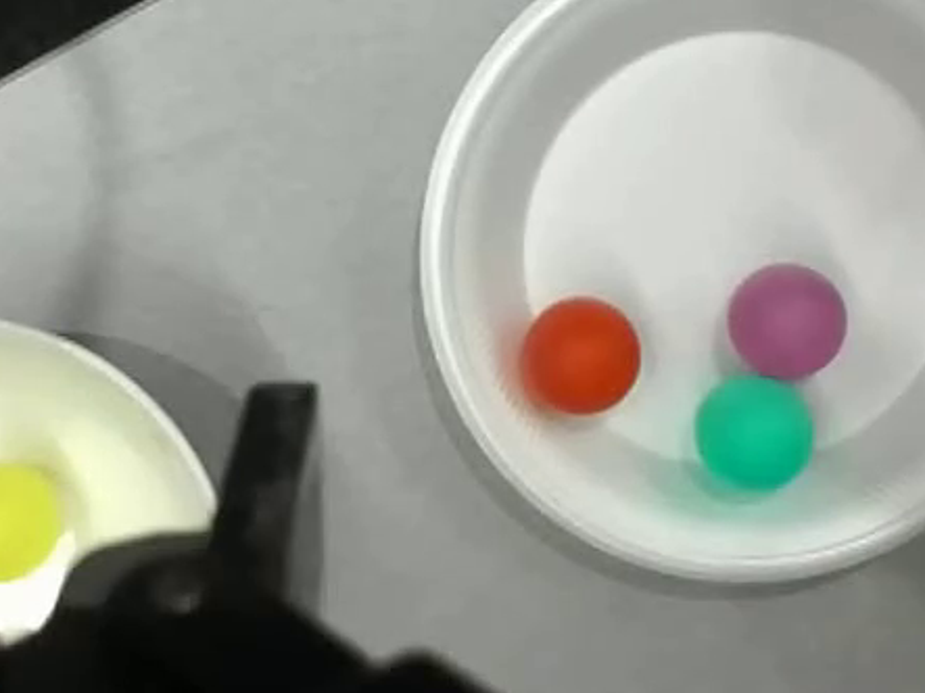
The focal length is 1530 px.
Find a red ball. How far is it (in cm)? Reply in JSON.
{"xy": [581, 355], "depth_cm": 50.9}
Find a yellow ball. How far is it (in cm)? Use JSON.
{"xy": [3, 524], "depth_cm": 49.6}
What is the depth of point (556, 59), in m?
0.512
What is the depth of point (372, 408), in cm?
54.2
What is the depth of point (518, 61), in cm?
50.6
